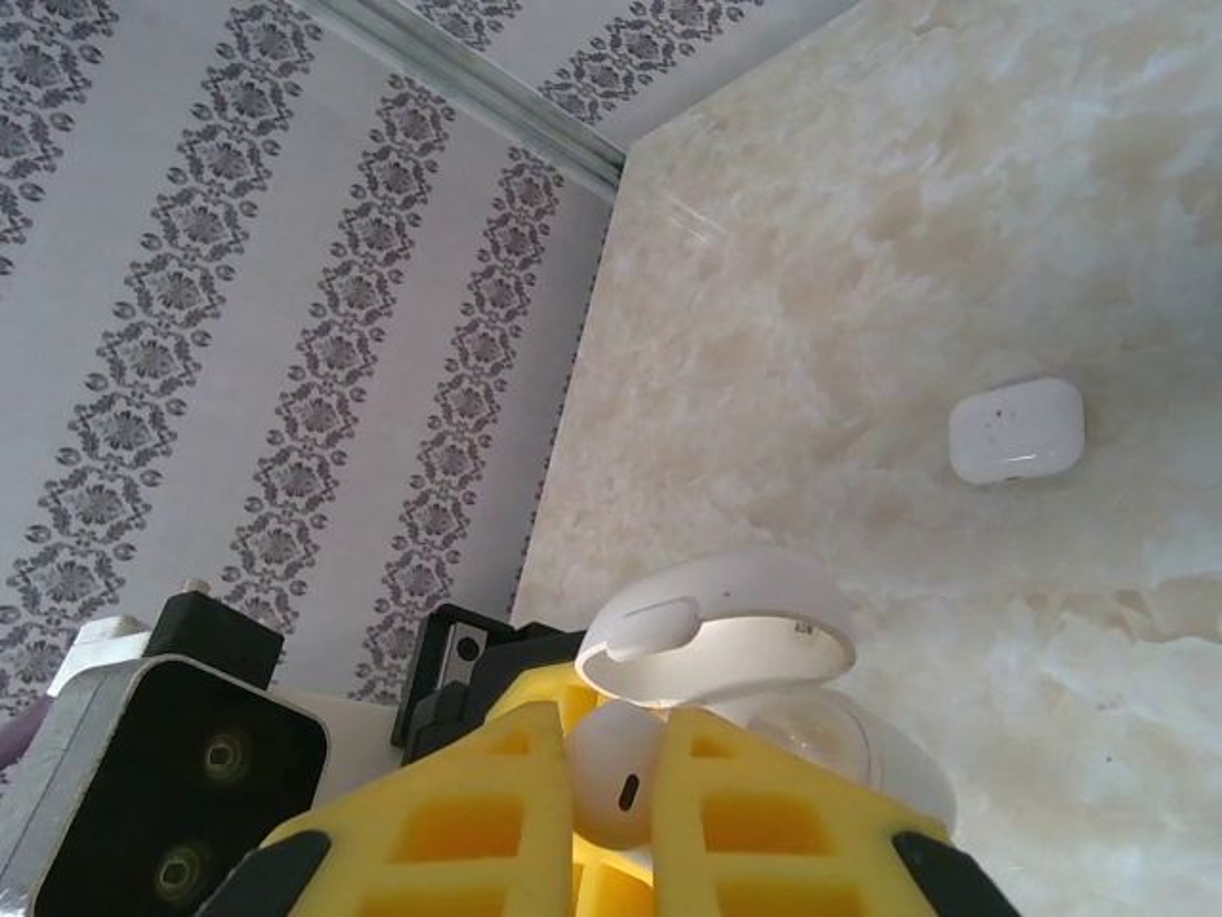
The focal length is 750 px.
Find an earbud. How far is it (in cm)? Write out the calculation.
Position in the image: (613, 746)
Endpoints: (600, 845), (620, 701)
Apparent size = √((620 − 600)² + (845 − 701)²) = 145 px
Actual size ≈ 1.6 cm
Depth = focal length × actual size / apparent size = 750 × 1.6 / 145 = 8.3 cm
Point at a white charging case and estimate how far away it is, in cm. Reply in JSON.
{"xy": [736, 635], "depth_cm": 10.7}
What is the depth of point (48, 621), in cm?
55.1
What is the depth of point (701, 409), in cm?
56.2
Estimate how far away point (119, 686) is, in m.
0.117
